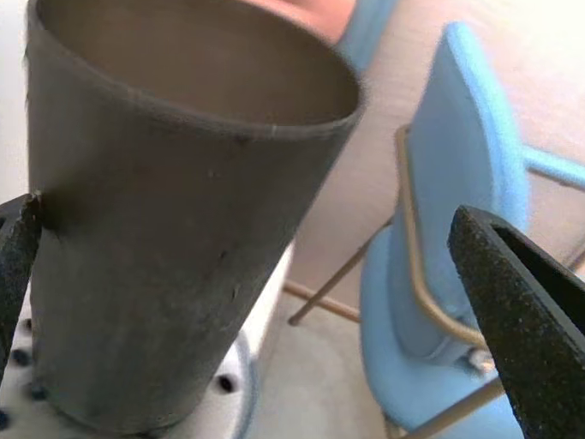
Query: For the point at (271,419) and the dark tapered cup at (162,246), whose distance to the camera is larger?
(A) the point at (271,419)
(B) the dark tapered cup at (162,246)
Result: A
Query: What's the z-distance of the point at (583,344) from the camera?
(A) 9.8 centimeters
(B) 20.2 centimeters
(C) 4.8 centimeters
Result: A
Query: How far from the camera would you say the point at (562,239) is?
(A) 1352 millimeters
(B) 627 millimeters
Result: A
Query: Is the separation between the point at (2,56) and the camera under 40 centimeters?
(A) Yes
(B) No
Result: A
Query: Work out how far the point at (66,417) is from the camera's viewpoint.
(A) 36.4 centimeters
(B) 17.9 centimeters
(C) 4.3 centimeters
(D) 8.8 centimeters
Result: B
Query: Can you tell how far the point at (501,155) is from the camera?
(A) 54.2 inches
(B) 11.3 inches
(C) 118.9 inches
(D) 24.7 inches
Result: D
